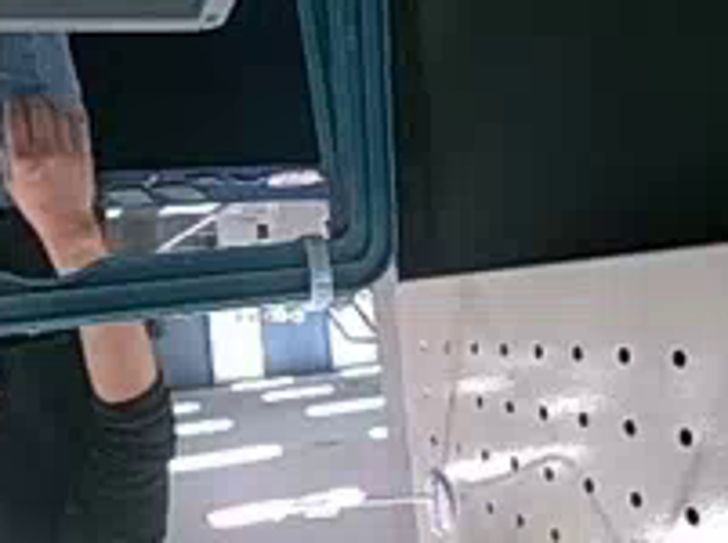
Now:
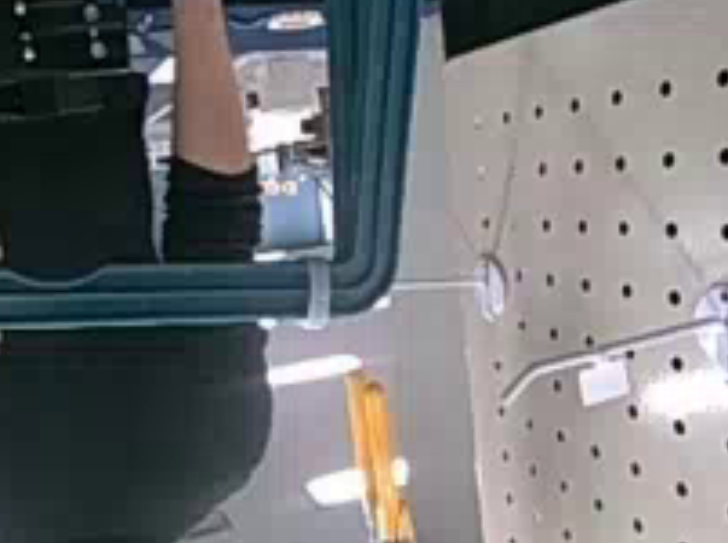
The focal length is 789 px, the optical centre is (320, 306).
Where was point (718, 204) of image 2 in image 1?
[626, 471]
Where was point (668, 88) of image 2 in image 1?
[579, 353]
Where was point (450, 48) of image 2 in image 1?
[402, 272]
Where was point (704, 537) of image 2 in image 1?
out of view
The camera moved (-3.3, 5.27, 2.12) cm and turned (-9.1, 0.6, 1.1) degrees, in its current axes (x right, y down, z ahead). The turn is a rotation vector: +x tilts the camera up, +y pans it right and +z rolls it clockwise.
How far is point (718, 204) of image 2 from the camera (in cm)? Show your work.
In image 1: (626, 471)
Lens distortion: small
Corrected for the turn = (626, 471) rotated by (9.1, -0.6, -1.1) degrees = (613, 337)
Shift in y = 337 - 204 = 133 px
Pixels from centre = 337 - 306 = 31 px
Depth = (focal length × move down - pixels from centre × move ahead) / shift = (789 × 5.27 - 31 × 2.12) / 133 = (4158.03 - 65.72) / 133 = 4092.31 / 133 = 30.8 cm
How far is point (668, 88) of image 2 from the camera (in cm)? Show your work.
In image 1: (579, 353)
Lens distortion: small
Corrected for the turn = (579, 353) rotated by (9.1, -0.6, -1.1) degrees = (570, 223)
Shift in y = 223 - 88 = 135 px
Pixels from centre = 223 - 306 = -83 px
Depth = (focal length × move down - pixels from centre × move ahead) / shift = (789 × 5.27 - (-83) × 2.12) / 135 = (4158.03 - (-175.96)) / 135 = 4333.99 / 135 = 32.1 cm
